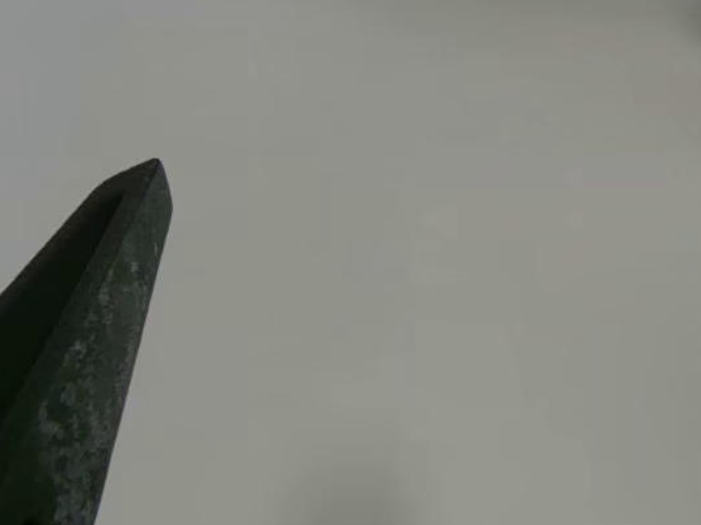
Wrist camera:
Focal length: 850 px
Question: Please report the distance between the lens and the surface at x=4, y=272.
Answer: about 30.0 cm

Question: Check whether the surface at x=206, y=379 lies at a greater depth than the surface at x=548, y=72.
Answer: no

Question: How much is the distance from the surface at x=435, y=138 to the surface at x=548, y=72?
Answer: about 7.4 cm

